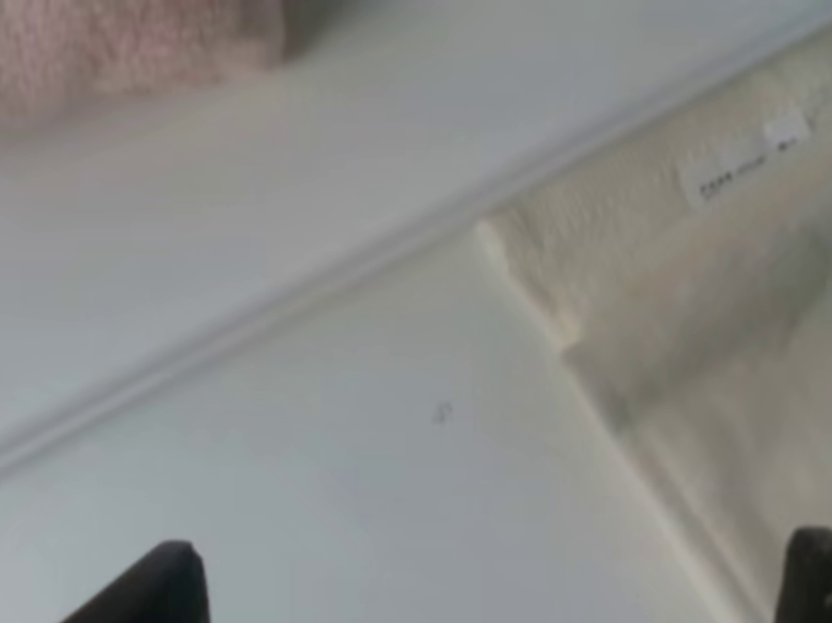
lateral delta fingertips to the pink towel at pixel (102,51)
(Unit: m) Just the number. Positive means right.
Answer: -0.063
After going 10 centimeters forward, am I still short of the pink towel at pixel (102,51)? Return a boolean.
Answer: false
